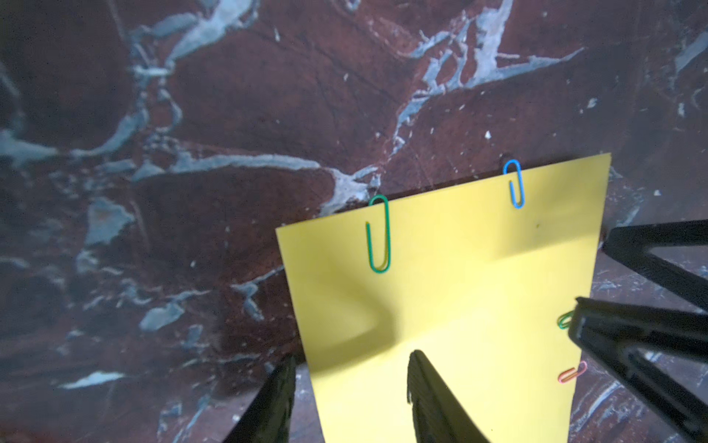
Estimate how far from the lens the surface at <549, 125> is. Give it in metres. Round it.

0.11 metres

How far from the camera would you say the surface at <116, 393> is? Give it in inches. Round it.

3 inches

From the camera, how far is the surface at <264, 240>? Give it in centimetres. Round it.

8 centimetres

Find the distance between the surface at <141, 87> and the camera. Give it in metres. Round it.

0.07 metres

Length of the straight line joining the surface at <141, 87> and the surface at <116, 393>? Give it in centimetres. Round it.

9 centimetres

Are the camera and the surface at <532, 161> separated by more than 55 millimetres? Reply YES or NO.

YES

